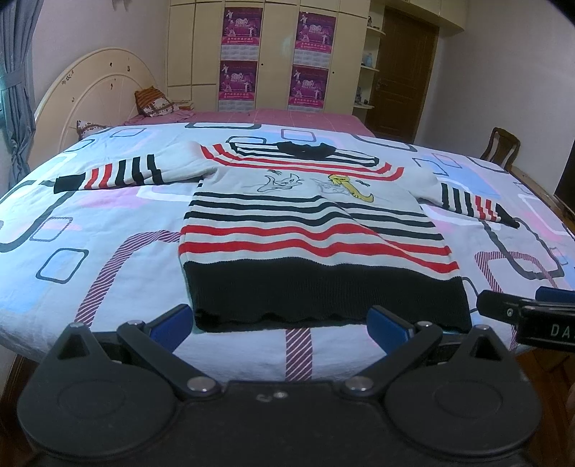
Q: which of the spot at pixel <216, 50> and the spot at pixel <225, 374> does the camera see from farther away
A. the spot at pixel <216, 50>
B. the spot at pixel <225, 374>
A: A.
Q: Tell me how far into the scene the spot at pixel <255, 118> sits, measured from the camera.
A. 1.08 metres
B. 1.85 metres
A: B.
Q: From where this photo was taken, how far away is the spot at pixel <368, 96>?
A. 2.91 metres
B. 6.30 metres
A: A.
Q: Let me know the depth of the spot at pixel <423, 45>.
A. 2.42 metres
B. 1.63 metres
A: A.
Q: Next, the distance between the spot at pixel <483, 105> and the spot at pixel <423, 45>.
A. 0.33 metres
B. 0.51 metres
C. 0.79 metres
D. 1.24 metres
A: D.
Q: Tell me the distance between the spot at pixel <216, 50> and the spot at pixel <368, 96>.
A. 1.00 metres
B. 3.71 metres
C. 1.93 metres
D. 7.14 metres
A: C.
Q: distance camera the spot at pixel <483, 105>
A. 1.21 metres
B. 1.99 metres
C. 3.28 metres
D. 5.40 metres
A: B.
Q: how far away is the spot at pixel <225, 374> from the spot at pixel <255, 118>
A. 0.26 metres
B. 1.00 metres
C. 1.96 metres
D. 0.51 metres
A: C.
